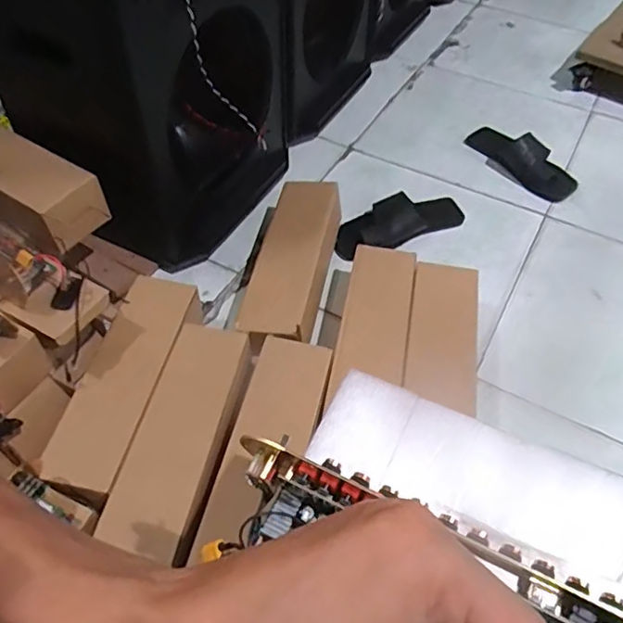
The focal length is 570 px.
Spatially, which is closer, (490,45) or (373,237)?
(373,237)

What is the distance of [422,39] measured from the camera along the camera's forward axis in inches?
54.94

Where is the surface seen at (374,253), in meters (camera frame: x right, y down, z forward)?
(0.092, -0.086, 0.846)

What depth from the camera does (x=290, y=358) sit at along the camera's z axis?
75.2 centimetres

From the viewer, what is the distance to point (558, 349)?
32.82 inches

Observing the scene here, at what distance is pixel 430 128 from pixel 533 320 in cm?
52.4

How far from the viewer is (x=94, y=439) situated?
66.2cm

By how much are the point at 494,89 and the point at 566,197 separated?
0.381m

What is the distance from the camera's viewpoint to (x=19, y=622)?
0.500ft

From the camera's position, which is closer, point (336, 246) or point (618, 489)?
point (618, 489)

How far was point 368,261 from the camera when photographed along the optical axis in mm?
833

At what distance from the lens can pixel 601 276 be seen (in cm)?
93.2

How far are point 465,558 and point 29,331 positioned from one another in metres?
0.625

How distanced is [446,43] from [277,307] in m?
0.974

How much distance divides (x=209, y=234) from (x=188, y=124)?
17.4cm

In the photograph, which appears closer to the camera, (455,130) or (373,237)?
(373,237)

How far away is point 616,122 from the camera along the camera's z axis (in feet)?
3.969

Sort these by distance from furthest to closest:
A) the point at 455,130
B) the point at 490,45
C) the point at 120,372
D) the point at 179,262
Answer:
the point at 490,45 → the point at 455,130 → the point at 179,262 → the point at 120,372

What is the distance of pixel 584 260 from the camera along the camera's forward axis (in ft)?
3.150

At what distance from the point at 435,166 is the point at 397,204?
19.8cm

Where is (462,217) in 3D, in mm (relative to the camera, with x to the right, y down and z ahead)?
(266, -166, 1012)

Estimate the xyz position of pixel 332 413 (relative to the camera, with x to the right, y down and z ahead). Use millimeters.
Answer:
(15, 73, 414)

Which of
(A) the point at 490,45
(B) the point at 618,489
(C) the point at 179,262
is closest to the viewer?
(B) the point at 618,489
